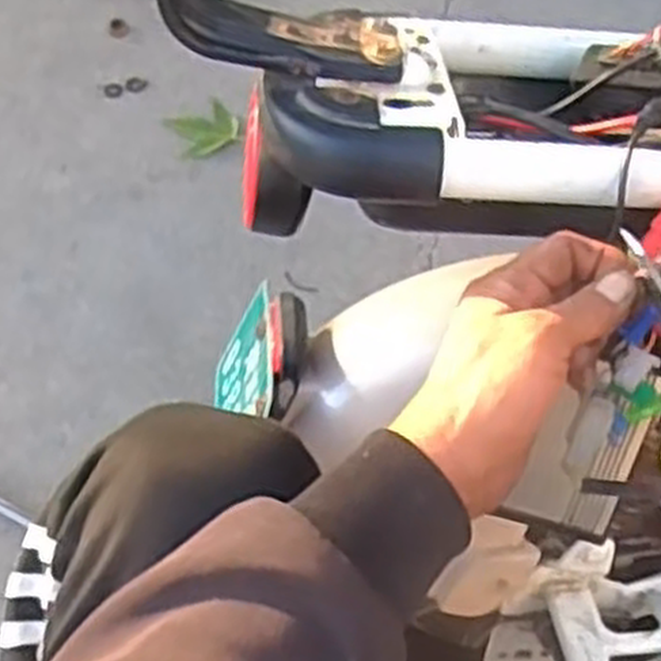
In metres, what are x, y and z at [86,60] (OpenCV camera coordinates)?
(-0.321, -0.355, 1.302)

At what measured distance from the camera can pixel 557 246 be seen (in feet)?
1.489

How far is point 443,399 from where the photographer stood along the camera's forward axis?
0.419 meters

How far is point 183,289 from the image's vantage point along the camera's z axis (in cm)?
110.9

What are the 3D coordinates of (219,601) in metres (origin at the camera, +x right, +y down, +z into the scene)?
(-0.041, 0.099, 0.371)

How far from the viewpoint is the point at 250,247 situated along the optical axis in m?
1.135

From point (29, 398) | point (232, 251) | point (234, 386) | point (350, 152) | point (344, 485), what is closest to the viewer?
point (344, 485)

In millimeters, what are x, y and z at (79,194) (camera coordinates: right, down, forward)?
(-301, -163, 1193)

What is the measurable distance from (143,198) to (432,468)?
0.843m

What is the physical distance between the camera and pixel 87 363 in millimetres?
1054

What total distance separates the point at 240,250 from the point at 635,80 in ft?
2.134

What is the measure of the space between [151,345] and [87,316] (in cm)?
8.1

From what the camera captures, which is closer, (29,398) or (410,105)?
(410,105)

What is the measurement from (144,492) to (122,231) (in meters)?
0.778

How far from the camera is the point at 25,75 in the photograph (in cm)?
128.4

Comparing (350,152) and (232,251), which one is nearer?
(350,152)

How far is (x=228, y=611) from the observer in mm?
368

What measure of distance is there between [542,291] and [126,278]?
2.451 ft

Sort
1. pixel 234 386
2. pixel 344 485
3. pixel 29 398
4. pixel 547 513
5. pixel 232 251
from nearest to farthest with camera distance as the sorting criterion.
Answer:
1. pixel 344 485
2. pixel 547 513
3. pixel 234 386
4. pixel 29 398
5. pixel 232 251

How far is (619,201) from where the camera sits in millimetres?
475

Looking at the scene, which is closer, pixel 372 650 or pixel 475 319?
pixel 372 650

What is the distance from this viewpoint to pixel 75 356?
1.057 metres

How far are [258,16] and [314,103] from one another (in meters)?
0.069
